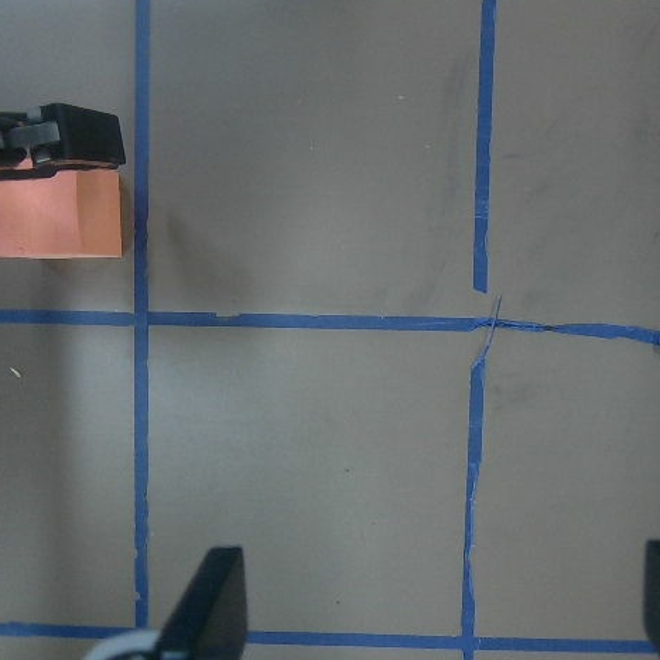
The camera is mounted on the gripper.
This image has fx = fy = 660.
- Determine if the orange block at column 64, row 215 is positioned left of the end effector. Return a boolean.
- True
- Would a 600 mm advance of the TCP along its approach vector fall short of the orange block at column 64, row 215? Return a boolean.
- False
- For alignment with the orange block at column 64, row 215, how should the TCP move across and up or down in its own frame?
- 221 mm left / 99 mm up
